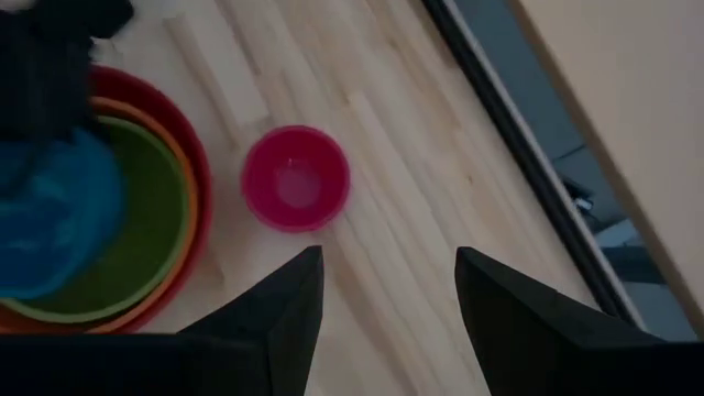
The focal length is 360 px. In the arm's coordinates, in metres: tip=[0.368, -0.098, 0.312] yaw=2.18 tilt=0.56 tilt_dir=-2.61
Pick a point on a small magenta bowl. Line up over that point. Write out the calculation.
Small magenta bowl: at (294, 179)
Where the gripper would land: (349, 267)
Offset right in the image ≈ -0.068 m
Offset up in the image ≈ 0.104 m
Image right, in the arm's axes = (cos(yaw), sin(yaw)) = (cos(2.18), sin(2.18)) = (-0.572, 0.820)
Image up, in the arm's axes = (-sin(yaw), cos(yaw)) = (-0.820, -0.572)
Move = offset right · image right + offset up · image up = -0.068 · (-0.572, 0.820) + 0.104 · (-0.820, -0.572) = (-0.046, -0.115) m
New position = tip + move = (0.368, -0.098) + (-0.046, -0.115) = (0.322, -0.213) m
Distance to move = √((-0.046)² + (-0.115)²) = 0.124 m
Lined up before the move (within 0.02 m)? 0.124 ≥ 0.02, so no
